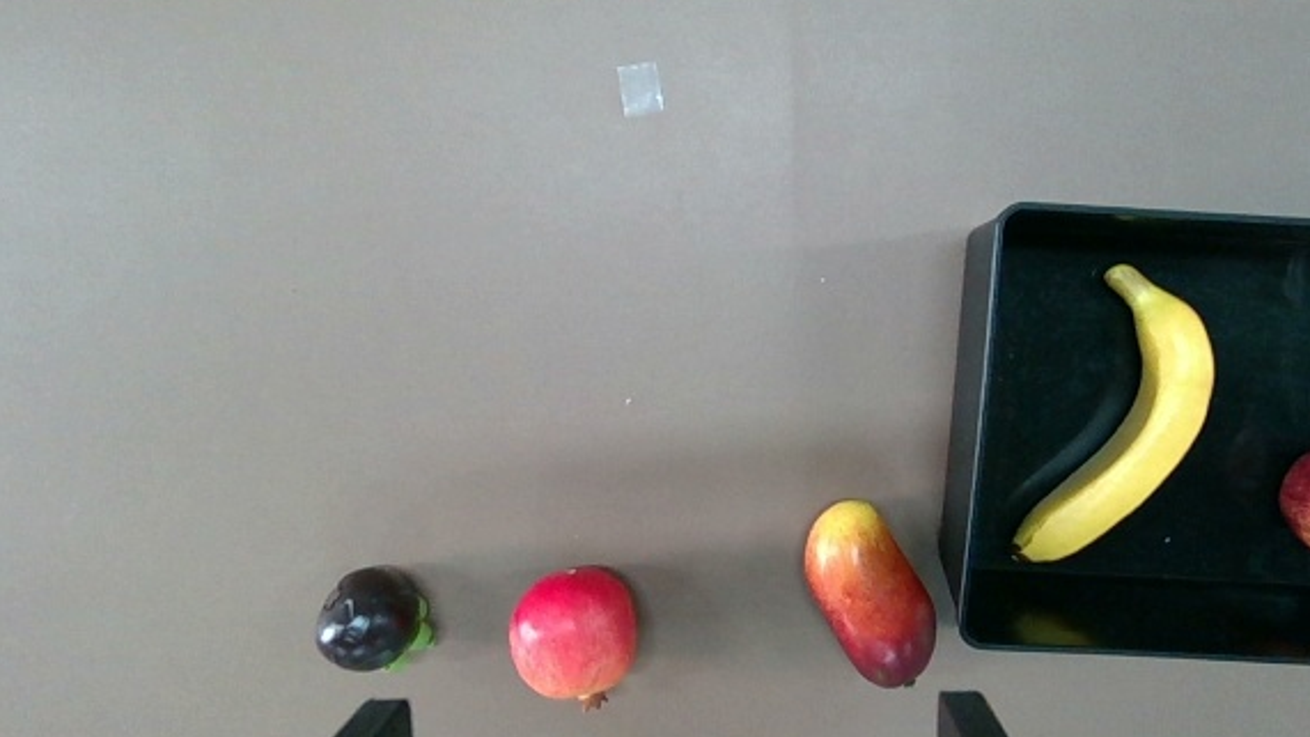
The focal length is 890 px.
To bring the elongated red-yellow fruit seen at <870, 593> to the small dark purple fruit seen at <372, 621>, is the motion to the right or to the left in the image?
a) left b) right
a) left
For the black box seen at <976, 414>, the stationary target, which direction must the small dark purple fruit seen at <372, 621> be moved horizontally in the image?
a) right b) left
a) right
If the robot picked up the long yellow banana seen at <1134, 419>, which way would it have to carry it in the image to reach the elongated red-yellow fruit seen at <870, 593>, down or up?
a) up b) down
b) down
